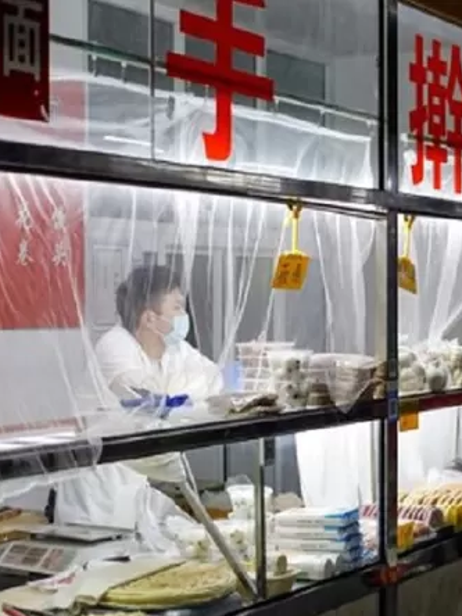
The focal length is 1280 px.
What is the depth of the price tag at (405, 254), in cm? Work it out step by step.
Edge pixels: (406, 215), (409, 293)
Actual size: about 28.0 cm
Size in pixels = sqrt((409 - 406)^2 + (293 - 215)^2) = 78 px
Depth = focal length * actual size / size in pixels = 1280 * 28.0 / 78 = 459.5 cm
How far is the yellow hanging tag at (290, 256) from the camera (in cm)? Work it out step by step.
Edge pixels: (301, 206), (283, 290)
Actual size: about 26.9 cm
Size in pixels = sqrt((301 - 283)^2 + (290 - 206)^2) = 86 px
Depth = focal length * actual size / size in pixels = 1280 * 26.9 / 86 = 400.4 cm
